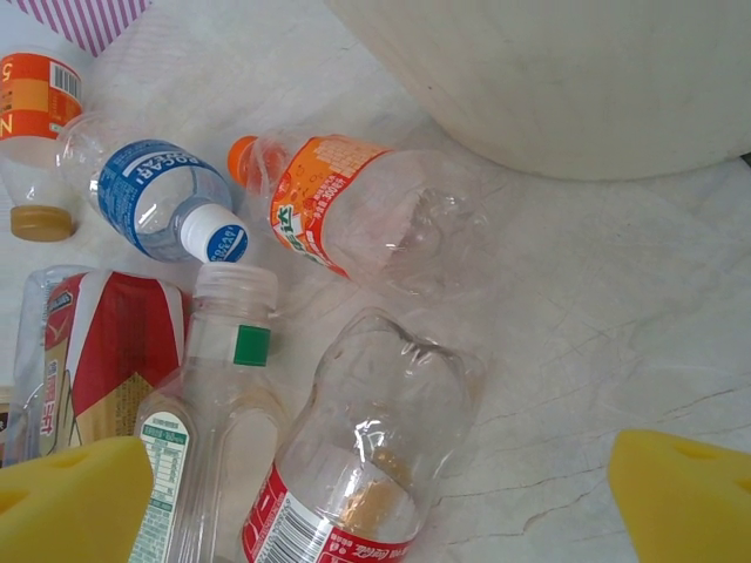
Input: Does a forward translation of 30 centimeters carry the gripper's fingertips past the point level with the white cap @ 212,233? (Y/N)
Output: Y
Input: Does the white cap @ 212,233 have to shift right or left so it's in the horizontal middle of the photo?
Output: right
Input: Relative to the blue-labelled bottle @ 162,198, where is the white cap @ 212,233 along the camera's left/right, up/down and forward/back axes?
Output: 3.1 centimeters right, then 2.0 centimeters down, then 1.0 centimeters back
